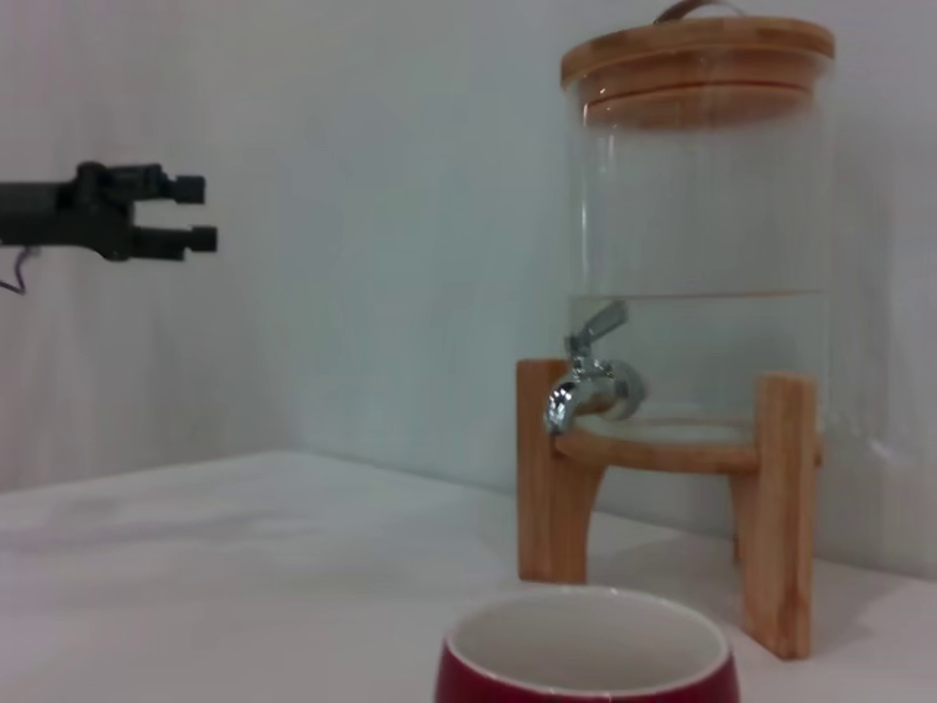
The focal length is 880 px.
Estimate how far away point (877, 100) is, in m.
0.562
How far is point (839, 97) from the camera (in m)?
0.579
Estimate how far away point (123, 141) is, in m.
1.339
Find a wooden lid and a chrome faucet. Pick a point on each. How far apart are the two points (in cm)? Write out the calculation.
Wooden lid: at (700, 57), depth ≈ 45.8 cm
Chrome faucet: at (586, 378), depth ≈ 47.8 cm
Offset in the image plane ≈ 17.4 cm
Depth offset = 47.8 − 45.8 = 2.0 cm
Distance = √(offset in the image plane² + depth offset²) = √(17.4² + 2.0²) = 17.5 cm
